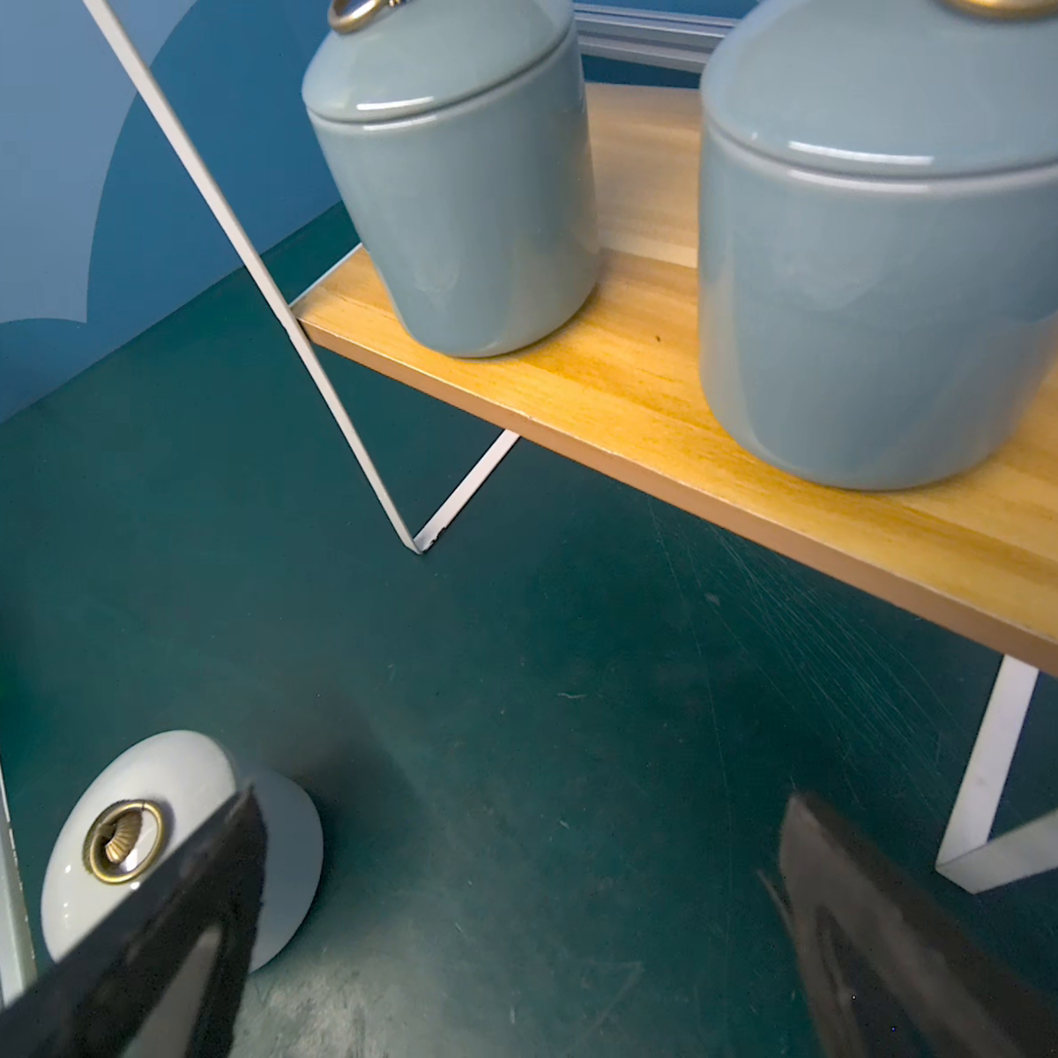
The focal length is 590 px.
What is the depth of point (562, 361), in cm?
19.3
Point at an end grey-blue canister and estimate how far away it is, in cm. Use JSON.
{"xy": [443, 85], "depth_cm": 14.3}
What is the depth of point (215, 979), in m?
0.083
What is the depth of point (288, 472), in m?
0.438
